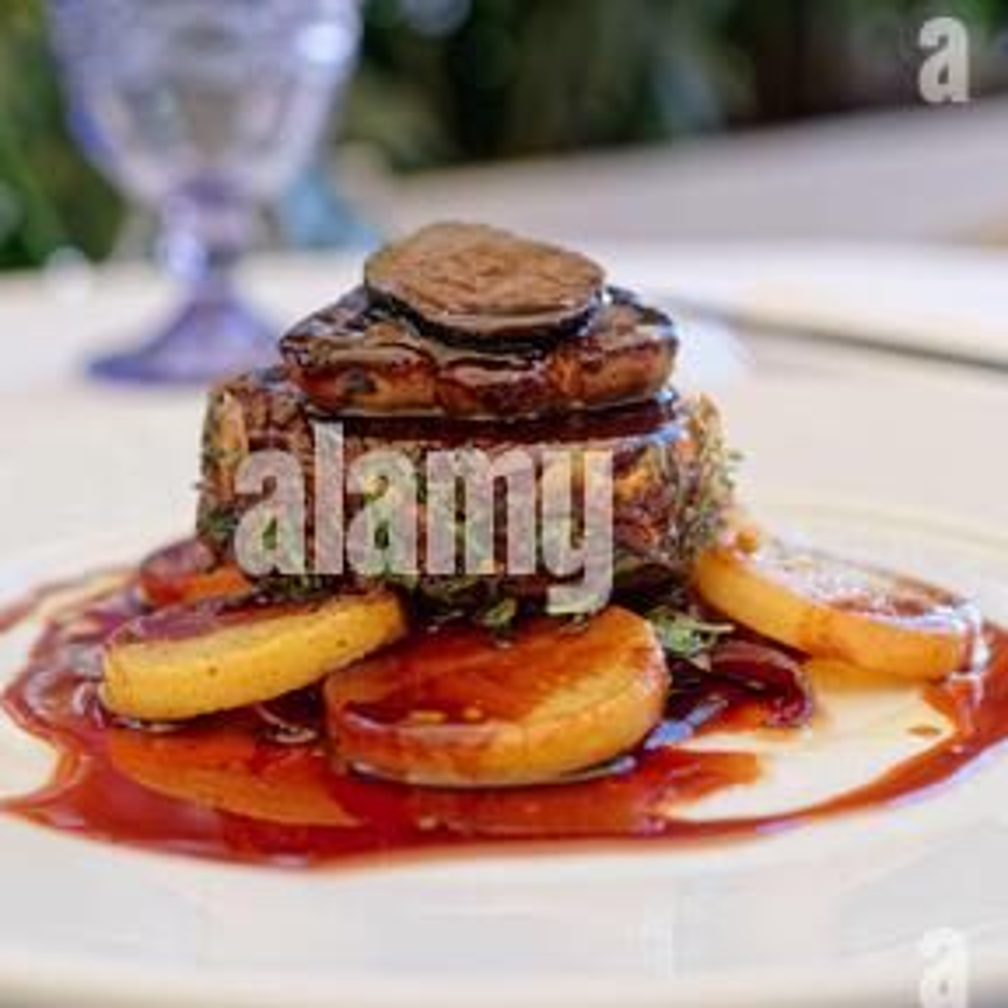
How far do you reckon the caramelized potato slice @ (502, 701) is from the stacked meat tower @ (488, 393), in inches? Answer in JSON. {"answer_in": 2.0}
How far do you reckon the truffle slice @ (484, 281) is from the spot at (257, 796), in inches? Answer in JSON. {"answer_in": 3.5}
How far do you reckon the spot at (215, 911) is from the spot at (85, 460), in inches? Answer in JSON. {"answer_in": 8.5}
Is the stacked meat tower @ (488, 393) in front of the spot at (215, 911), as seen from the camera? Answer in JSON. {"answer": false}
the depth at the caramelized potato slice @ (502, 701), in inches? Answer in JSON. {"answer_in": 17.3}
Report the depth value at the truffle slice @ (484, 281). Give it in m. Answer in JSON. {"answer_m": 0.475}
